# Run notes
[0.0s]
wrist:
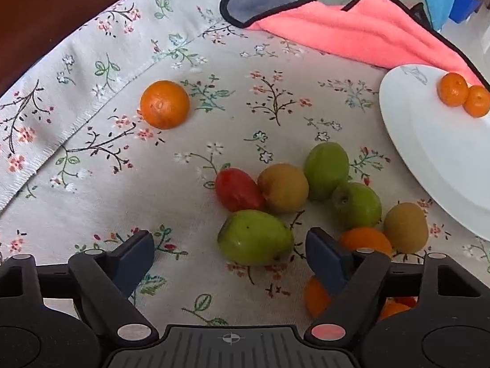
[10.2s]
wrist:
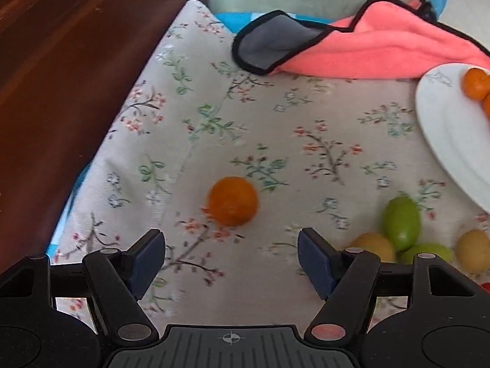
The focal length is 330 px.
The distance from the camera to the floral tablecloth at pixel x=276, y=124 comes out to 0.27 metres.
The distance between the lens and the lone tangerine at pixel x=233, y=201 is 0.20 metres.
